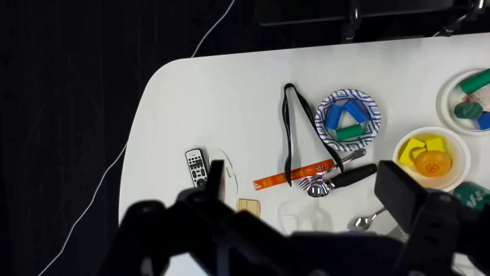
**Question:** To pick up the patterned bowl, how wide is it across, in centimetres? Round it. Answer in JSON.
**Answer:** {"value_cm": 15}

